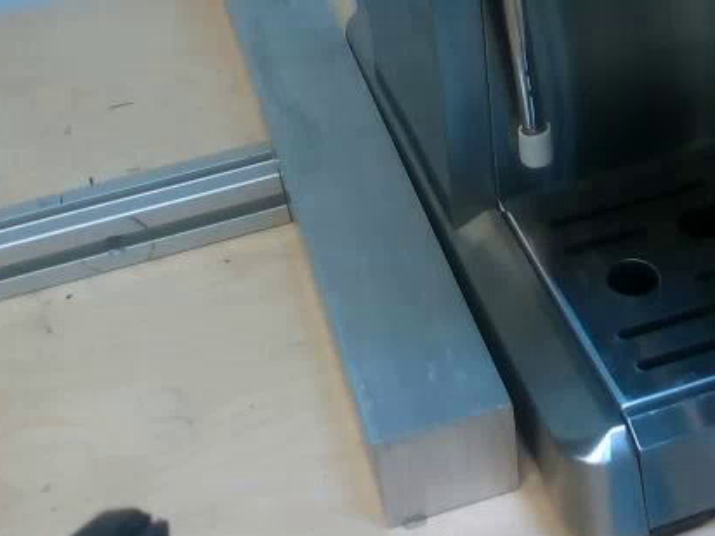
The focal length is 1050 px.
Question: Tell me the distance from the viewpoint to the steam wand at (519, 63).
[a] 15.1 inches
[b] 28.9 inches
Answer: a

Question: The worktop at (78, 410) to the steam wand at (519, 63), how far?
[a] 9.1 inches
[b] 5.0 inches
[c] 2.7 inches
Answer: a

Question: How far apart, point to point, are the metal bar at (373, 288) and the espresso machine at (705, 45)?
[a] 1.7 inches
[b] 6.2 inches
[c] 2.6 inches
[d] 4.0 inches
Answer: b

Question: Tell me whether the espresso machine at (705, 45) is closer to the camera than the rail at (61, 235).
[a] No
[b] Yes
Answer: b

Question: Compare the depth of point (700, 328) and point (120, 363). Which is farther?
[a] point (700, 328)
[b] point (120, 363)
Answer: b

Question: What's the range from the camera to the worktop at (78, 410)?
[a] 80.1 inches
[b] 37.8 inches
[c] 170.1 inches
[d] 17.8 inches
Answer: d

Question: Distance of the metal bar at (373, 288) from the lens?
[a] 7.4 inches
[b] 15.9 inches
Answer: b

